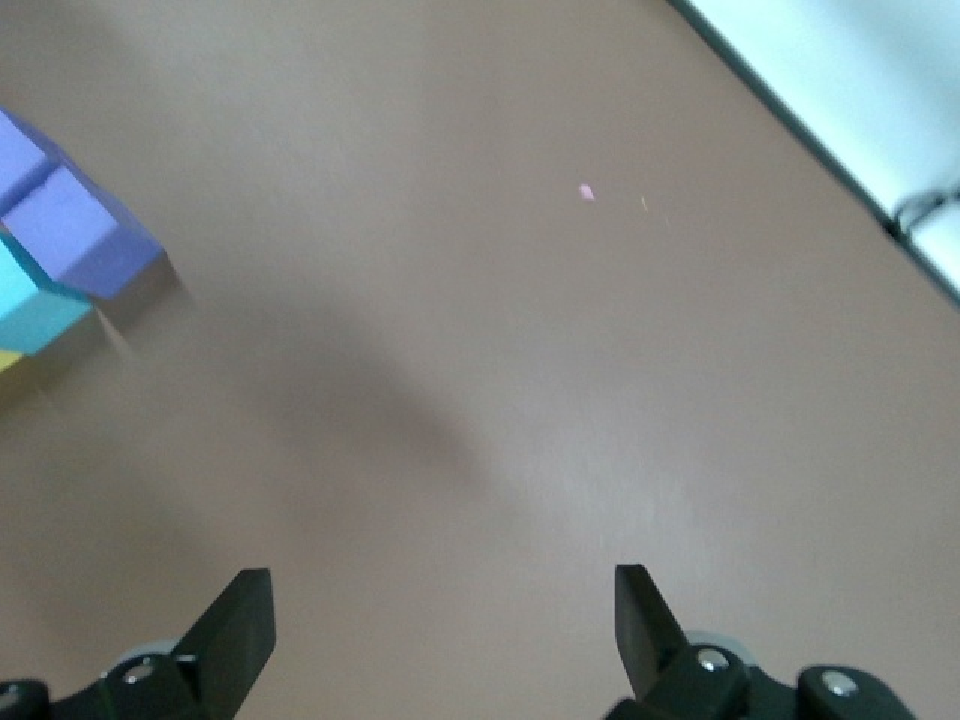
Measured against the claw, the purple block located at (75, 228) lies left.
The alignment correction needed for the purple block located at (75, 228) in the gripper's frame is 27.0 centimeters to the left and 12.4 centimeters up.
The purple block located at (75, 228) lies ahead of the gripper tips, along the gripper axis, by 25.4 centimeters.
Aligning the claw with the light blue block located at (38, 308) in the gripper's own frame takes 30.6 centimeters to the left and 6.9 centimeters up.
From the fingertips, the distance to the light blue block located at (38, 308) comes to 40.8 centimeters.
